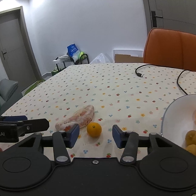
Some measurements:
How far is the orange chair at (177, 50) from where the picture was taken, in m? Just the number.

0.426

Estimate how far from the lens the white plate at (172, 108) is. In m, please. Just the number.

0.158

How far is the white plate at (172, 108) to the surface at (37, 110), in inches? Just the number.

12.4

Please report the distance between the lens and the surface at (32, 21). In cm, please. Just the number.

184.7

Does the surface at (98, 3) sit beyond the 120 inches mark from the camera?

No.

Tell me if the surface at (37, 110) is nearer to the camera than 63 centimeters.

Yes.

